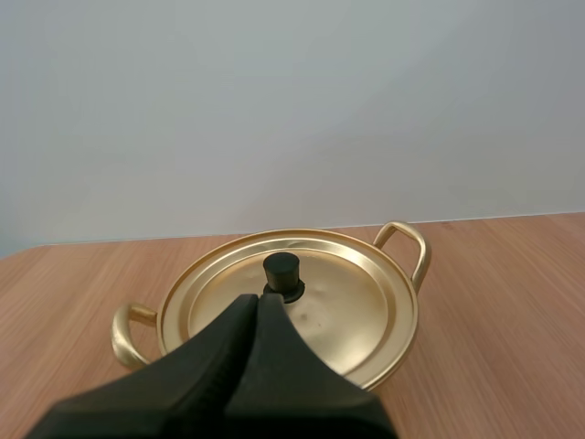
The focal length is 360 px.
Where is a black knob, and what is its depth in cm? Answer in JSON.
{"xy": [281, 265], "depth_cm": 22.3}
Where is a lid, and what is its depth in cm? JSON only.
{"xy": [354, 311], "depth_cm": 22.3}
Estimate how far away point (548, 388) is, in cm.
24.2
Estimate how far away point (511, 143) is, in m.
0.40
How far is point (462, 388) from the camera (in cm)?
24.5
